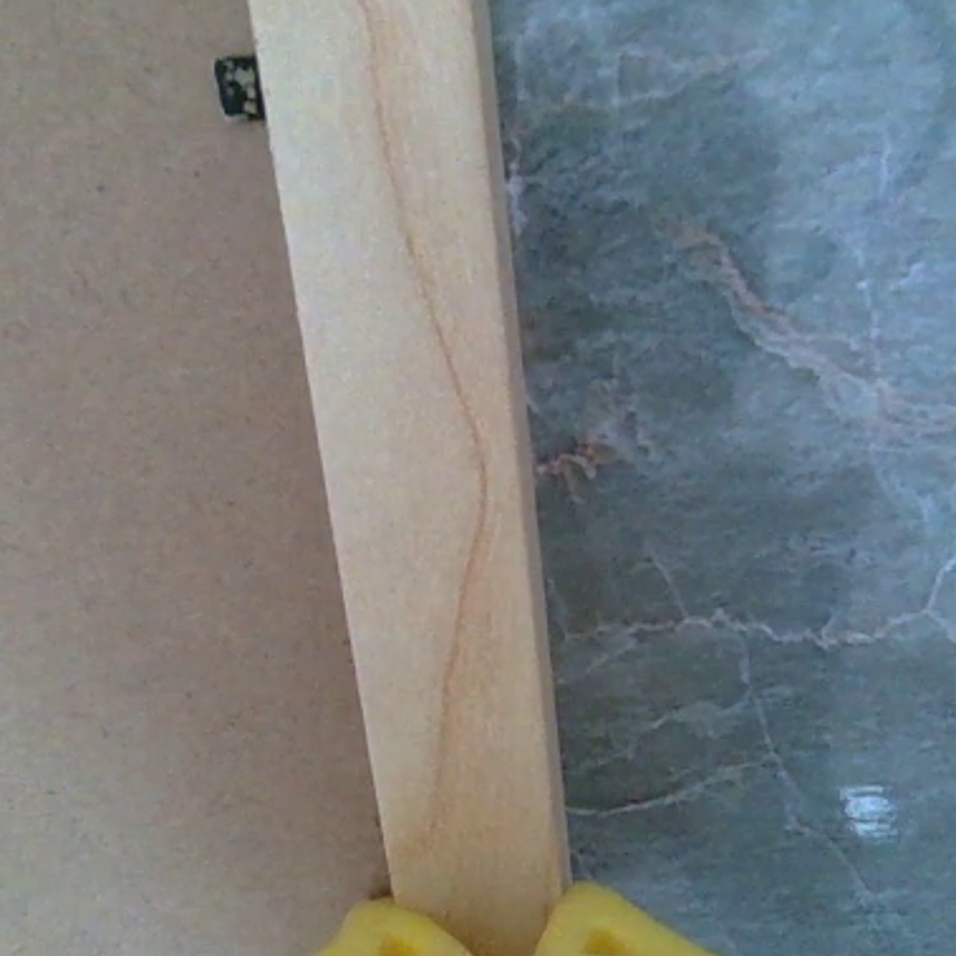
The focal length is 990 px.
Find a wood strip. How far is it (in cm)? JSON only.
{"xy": [374, 69], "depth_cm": 7.2}
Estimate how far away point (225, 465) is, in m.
0.09
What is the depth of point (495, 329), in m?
0.07
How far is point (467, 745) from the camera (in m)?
0.09
